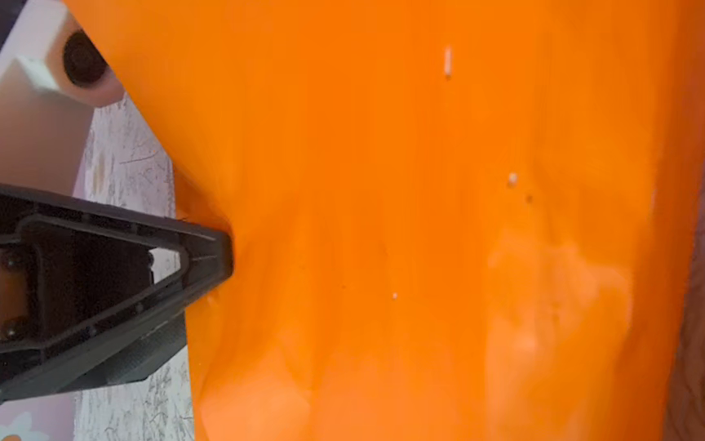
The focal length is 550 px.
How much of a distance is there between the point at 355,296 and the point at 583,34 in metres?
0.066

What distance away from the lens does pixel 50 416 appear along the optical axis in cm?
77.8

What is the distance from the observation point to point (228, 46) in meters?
0.153

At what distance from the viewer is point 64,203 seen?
0.207 metres

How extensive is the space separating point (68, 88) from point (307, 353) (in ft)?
0.525

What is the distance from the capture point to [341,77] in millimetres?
110

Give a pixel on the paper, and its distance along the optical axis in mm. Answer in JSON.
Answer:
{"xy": [402, 111], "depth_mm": 93}

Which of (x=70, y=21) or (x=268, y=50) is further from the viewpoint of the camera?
(x=70, y=21)

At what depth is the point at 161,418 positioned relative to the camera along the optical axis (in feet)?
1.204

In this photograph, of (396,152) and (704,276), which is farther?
(396,152)

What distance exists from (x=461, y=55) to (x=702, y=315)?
0.050m

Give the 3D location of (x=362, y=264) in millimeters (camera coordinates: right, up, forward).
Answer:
(3, -8, 111)

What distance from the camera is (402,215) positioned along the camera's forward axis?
0.095m

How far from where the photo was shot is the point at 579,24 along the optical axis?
69mm

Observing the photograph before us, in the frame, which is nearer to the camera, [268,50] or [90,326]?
[268,50]

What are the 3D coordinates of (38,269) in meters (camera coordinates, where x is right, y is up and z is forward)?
(-0.097, -0.016, 0.212)

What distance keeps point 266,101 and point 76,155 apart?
0.146 m

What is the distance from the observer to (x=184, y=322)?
8.78 inches
